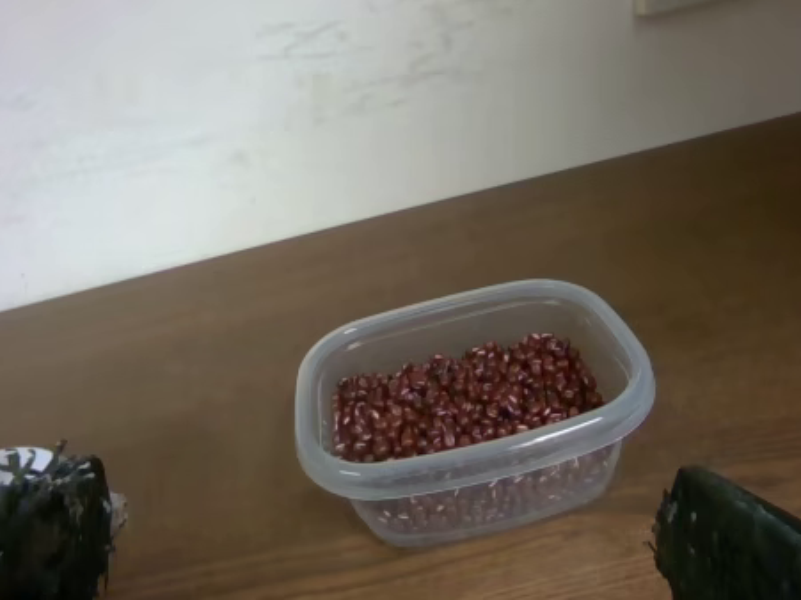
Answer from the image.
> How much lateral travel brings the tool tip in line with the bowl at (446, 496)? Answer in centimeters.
2.2 cm right
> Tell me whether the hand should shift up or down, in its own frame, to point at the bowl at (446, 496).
down
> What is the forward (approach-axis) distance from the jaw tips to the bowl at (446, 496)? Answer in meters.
0.114 m
